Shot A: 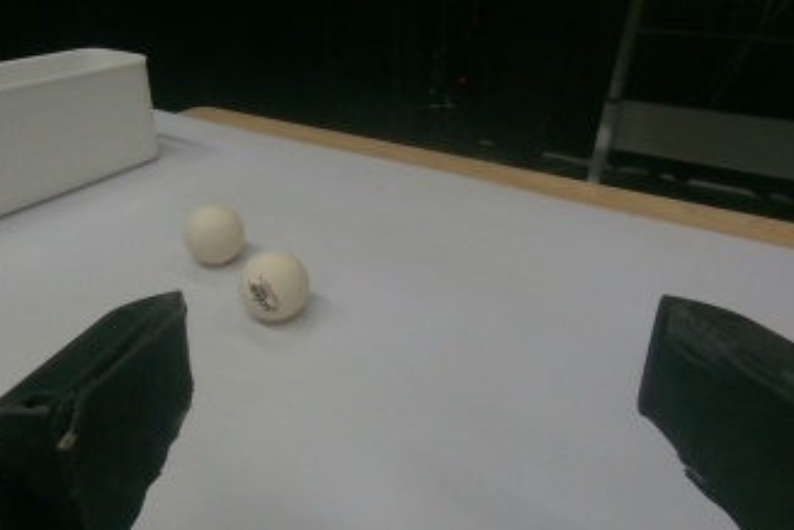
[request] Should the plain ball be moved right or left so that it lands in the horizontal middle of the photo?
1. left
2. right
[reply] 2.
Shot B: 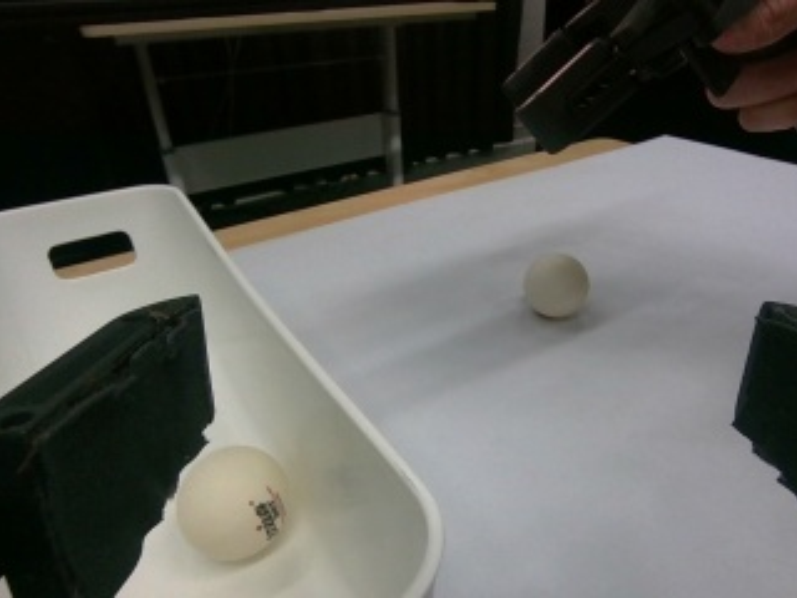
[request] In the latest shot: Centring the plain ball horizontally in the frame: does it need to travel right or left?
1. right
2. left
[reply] 2.
